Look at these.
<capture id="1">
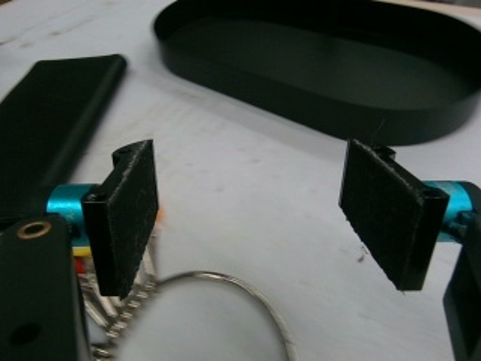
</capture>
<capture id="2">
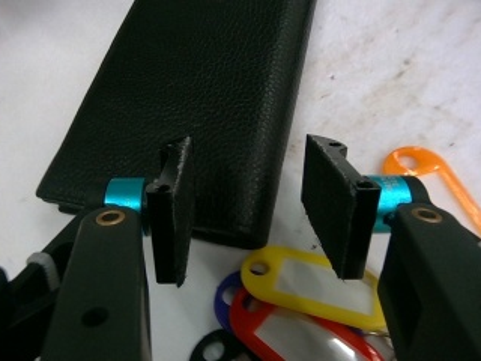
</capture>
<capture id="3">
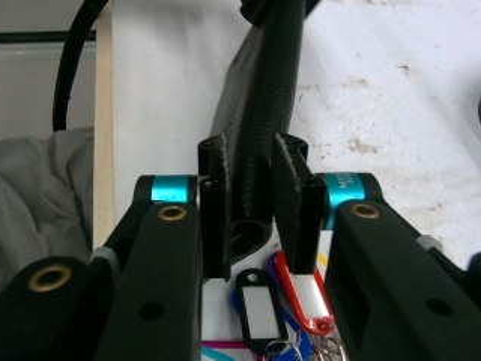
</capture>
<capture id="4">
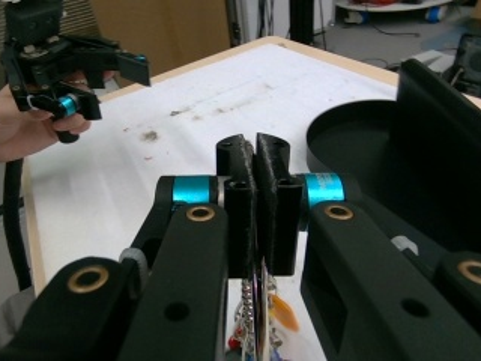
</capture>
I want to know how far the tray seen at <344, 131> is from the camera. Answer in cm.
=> 41.1 cm
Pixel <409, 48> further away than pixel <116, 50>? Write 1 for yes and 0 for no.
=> 1
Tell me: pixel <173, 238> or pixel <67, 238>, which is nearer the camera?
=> Pixel <173, 238>
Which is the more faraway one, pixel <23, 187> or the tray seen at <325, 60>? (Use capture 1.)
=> The tray seen at <325, 60>
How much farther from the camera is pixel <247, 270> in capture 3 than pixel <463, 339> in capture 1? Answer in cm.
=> 10.7 cm
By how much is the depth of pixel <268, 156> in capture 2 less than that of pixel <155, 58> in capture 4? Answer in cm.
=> 161.2 cm
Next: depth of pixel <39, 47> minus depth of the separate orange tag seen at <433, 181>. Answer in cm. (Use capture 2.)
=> 8.3 cm
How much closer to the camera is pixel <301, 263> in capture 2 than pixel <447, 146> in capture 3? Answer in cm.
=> 14.3 cm
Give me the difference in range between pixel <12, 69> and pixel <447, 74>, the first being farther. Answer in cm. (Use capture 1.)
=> 7.3 cm
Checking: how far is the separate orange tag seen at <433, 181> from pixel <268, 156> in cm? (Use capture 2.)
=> 5.6 cm
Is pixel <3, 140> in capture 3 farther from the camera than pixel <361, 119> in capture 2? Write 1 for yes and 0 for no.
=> 1
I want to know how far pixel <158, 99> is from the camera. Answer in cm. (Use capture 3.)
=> 25.4 cm
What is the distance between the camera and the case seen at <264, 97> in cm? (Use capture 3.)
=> 14.3 cm
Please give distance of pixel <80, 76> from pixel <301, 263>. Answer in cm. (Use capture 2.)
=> 15.5 cm
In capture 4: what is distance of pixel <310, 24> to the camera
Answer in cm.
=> 139.1 cm
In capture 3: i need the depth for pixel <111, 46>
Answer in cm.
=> 29.0 cm
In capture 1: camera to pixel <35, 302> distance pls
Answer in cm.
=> 5.1 cm
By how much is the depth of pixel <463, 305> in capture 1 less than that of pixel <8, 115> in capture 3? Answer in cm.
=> 105.2 cm
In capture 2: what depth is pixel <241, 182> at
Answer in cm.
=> 11.0 cm
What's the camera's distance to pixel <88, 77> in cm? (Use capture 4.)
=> 32.8 cm
